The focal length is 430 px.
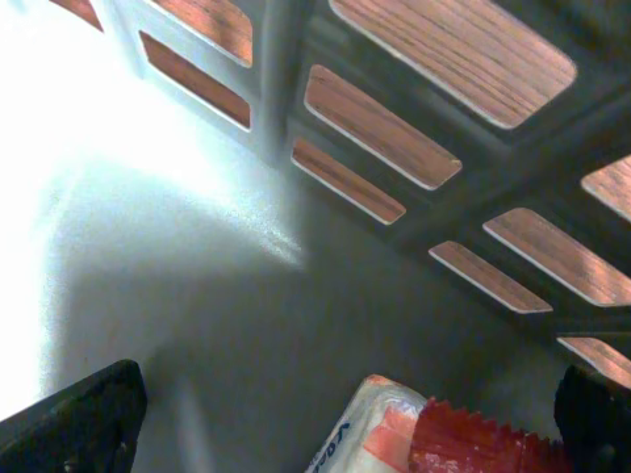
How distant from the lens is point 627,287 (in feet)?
0.196

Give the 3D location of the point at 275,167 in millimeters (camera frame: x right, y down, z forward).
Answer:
(-9, -16, 102)

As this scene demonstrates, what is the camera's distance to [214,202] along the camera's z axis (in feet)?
0.336

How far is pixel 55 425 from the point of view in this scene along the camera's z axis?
0.075m

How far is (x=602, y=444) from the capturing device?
0.075m

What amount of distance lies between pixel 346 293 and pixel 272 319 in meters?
0.018

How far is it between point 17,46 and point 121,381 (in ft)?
0.264

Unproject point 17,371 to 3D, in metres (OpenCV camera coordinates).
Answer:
(-0.064, 0.029, 0.096)

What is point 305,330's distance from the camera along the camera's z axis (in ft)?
0.331

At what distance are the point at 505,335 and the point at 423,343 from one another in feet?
0.067

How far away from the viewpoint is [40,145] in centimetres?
10.1

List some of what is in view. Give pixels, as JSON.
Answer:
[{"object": "red-and-white packet", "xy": [450, 440]}]

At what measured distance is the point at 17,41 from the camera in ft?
0.338

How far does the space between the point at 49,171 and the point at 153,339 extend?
0.148 ft

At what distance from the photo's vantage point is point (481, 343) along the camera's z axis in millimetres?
102
